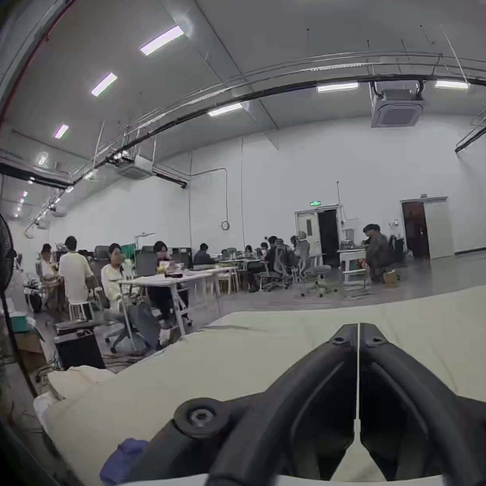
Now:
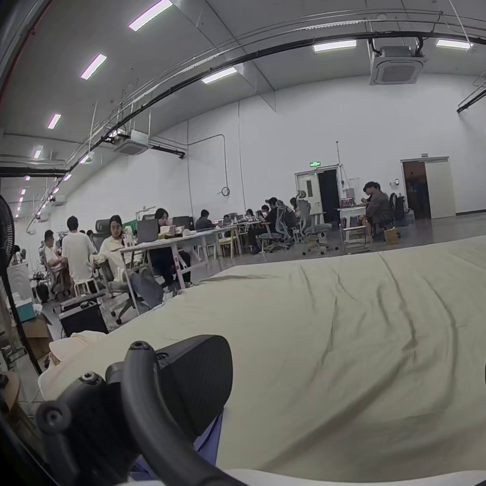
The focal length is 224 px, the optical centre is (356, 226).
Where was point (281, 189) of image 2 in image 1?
[281, 227]
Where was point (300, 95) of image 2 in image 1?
[303, 134]
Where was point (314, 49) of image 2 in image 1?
[318, 90]
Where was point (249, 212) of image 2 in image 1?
[248, 248]
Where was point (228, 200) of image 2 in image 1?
[228, 234]
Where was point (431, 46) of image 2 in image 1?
[430, 89]
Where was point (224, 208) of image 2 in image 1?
[223, 242]
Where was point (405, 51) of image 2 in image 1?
[406, 94]
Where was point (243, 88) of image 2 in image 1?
[247, 124]
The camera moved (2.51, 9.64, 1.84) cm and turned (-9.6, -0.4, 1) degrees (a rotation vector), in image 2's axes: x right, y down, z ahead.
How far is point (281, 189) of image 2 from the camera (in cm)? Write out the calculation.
In image 1: (281, 227)
Lens distortion: small
Without the rotation = (281, 227) rotated by (9.6, 0.4, -1) degrees = (281, 191)
Disparity in y = 191 - 189 = 2 px, too small to triangulate
Estimated depth ~ 714.4 cm
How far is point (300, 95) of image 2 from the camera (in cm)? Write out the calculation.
In image 1: (303, 134)
Lens distortion: too large to triangulate
Estimated depth ~ 678.4 cm
